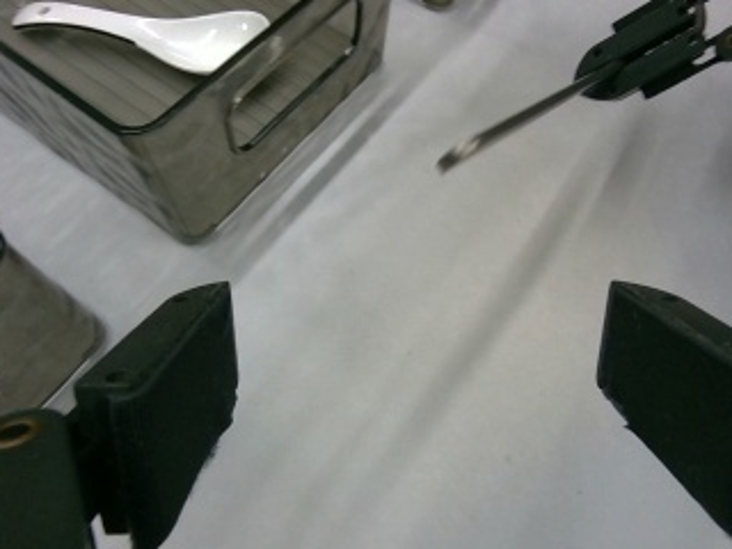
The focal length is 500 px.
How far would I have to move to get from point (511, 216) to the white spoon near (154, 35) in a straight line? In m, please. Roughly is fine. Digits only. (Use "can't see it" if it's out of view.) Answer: 0.20
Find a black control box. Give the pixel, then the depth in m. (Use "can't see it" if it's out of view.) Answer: can't see it
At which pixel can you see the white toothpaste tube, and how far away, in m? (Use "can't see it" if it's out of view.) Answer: can't see it
